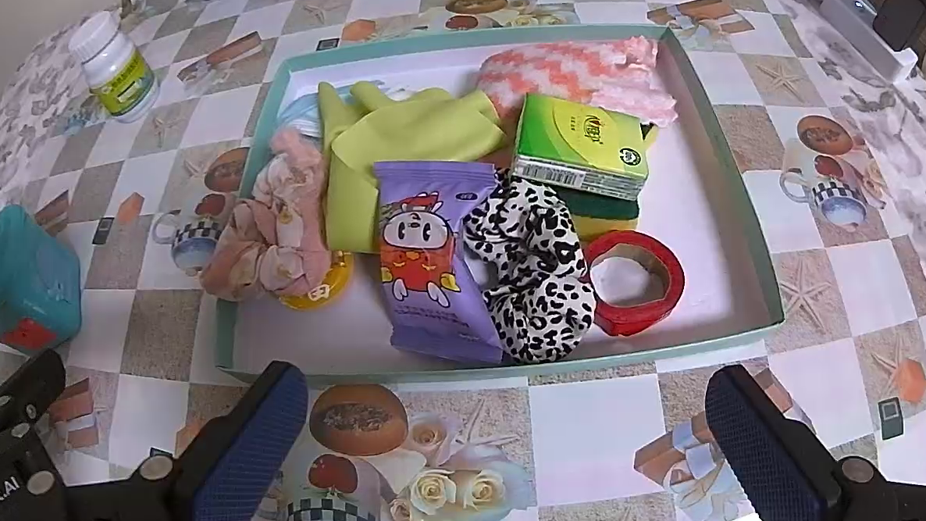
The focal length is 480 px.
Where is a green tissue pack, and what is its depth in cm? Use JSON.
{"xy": [584, 144], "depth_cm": 22.3}
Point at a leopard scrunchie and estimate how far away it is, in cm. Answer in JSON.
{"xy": [533, 276], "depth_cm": 21.9}
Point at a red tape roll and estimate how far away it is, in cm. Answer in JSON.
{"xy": [635, 284], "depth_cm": 25.0}
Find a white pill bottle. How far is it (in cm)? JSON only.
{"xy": [115, 73], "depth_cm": 30.0}
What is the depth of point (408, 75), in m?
0.338
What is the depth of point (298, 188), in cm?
22.5
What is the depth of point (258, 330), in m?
0.244
